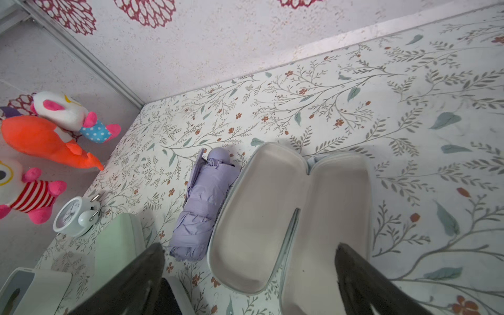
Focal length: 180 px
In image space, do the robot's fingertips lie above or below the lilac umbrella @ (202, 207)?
below
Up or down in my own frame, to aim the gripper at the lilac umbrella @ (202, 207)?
down
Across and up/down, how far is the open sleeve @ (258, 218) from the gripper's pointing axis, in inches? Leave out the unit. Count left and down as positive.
-0.4, +3.6
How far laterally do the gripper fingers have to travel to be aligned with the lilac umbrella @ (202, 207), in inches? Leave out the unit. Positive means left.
+2.9
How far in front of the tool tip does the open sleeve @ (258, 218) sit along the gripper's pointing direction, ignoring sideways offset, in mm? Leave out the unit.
116
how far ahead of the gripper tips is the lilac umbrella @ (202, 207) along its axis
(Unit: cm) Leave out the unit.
13.9
